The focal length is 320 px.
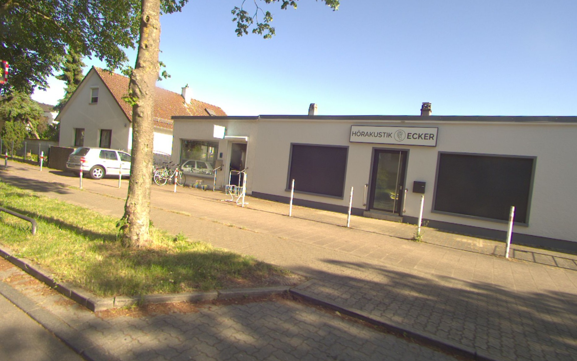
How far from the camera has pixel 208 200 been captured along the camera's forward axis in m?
11.9

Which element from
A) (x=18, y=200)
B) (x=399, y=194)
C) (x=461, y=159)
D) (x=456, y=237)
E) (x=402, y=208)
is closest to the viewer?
(x=18, y=200)

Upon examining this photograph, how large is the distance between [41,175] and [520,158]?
19014 millimetres

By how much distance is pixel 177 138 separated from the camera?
1725 cm

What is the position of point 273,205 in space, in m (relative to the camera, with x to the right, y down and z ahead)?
(-0.57, 0.93, 12.34)

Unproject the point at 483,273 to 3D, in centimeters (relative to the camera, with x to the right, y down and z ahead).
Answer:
(346, 159, 556)

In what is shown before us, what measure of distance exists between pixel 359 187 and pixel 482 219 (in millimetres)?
3999

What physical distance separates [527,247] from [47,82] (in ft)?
70.3

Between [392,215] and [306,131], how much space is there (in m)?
4.61

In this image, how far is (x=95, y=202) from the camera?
9138mm

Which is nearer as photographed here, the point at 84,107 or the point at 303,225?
the point at 303,225

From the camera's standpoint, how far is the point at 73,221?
629 cm

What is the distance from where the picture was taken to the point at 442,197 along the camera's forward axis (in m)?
10.3

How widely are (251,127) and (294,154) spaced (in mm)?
2529

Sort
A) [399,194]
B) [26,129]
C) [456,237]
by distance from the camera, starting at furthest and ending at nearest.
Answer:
[26,129], [399,194], [456,237]

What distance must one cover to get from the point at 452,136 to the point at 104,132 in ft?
68.6

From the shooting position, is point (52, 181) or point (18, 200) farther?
point (52, 181)

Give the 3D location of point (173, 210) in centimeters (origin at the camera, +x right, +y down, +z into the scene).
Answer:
(-323, 81, 913)

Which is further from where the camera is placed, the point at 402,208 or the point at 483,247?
the point at 402,208

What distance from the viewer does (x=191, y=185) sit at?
16.4 metres

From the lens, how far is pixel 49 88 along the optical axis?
54.9ft

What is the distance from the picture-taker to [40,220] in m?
6.08

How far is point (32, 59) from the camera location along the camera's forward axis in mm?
14237
